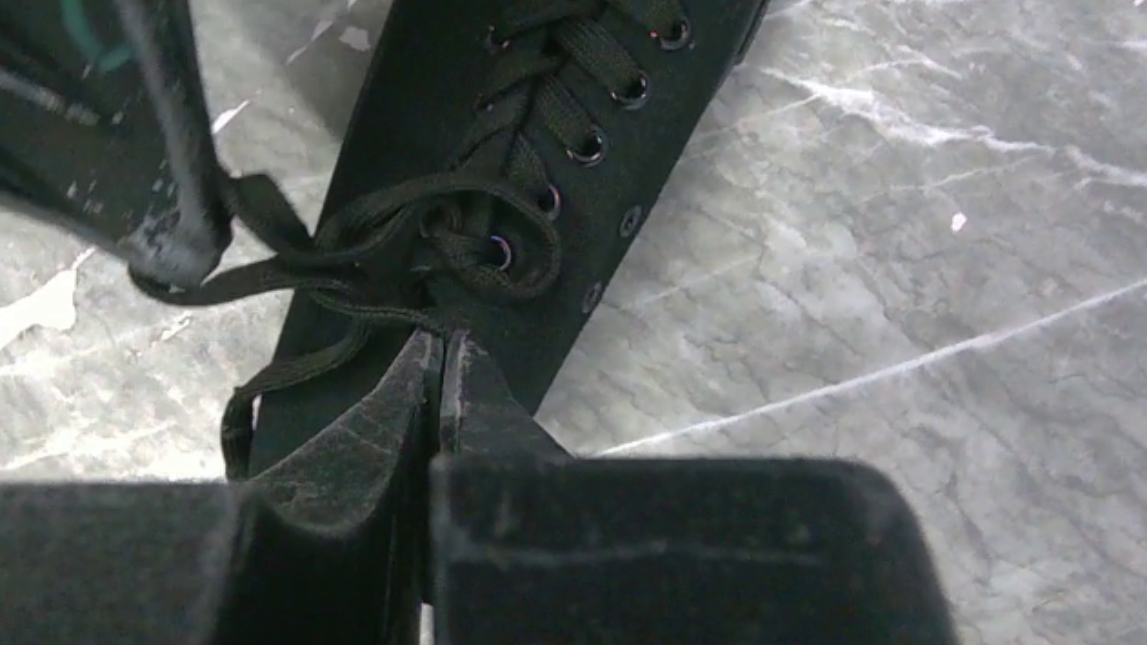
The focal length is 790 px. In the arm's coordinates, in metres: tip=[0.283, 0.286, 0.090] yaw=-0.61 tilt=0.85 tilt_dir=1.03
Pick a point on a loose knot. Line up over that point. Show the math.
Loose knot: pixel (426, 231)
Going straight down, the gripper lands at: (489, 310)
Offset right in the picture ≈ -0.007 m
Offset up in the picture ≈ 0.023 m
Picture right, in the arm's axes = (cos(yaw), sin(yaw)) = (cos(-0.61), sin(-0.61)) = (0.820, -0.573)
Picture up, in the arm's axes = (-sin(yaw), cos(yaw)) = (0.573, 0.820)
Move = offset right * picture right + offset up * picture up = -0.007 * (0.820, -0.573) + 0.023 * (0.573, 0.820) = (0.007, 0.023) m
Target = tip + move = (0.283, 0.286) + (0.007, 0.023) = (0.290, 0.309) m
Distance to move = sqrt(0.007^2 + 0.023^2) = 0.024 m
Lined up already (within 0.02 m)? 0.024 >= 0.02, so no
